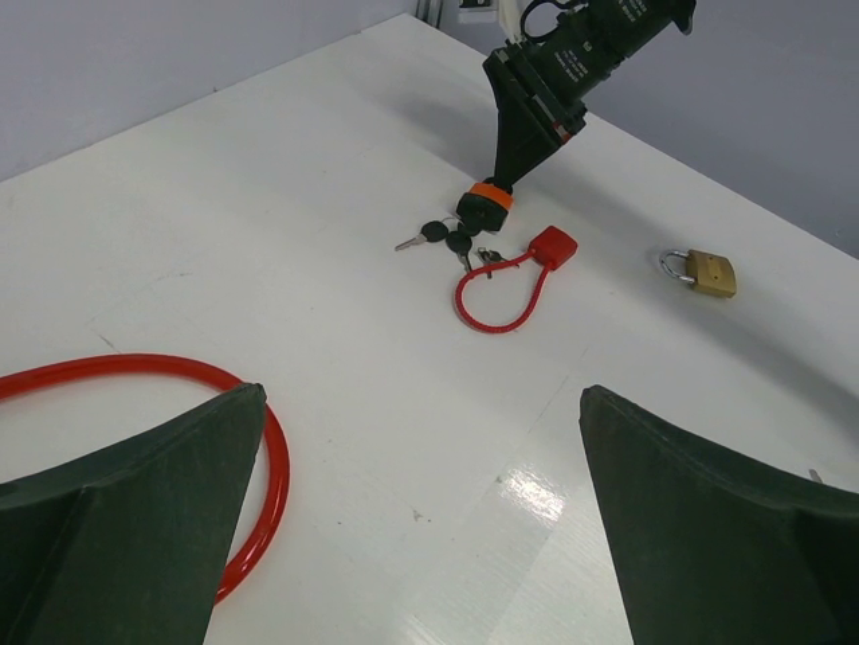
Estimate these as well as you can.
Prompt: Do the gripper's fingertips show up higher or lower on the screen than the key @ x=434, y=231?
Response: lower

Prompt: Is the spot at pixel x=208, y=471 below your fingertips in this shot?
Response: yep

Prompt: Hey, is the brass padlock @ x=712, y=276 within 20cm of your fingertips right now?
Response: nope

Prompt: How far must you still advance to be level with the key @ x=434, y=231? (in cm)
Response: 29cm

